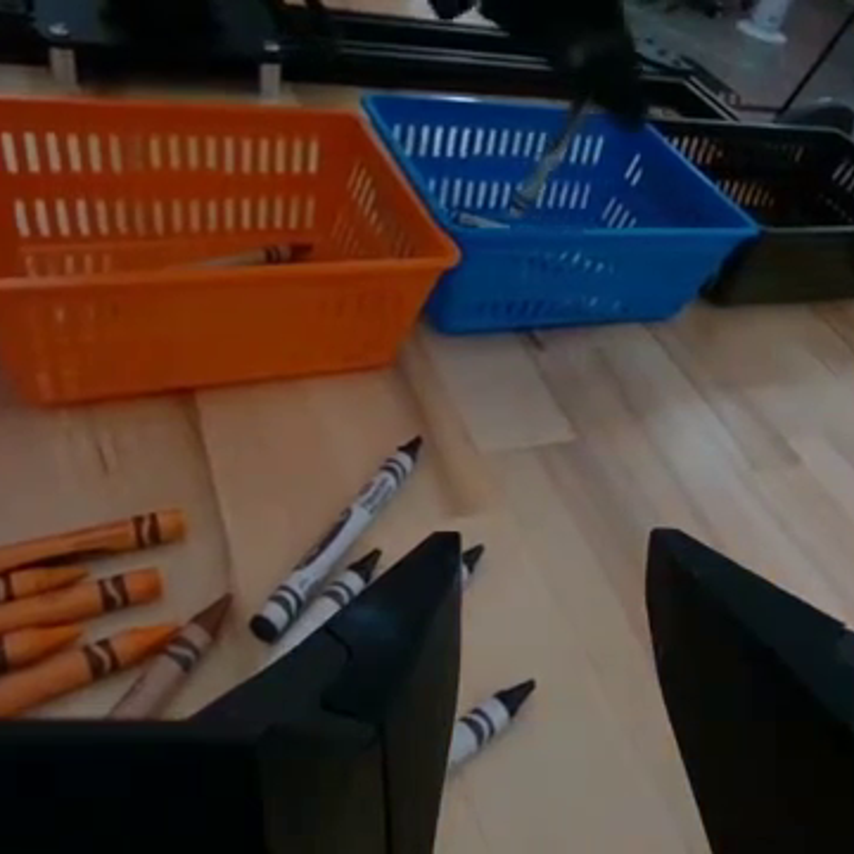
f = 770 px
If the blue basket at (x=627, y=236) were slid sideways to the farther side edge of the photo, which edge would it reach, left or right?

left

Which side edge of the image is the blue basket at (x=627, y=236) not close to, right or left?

left

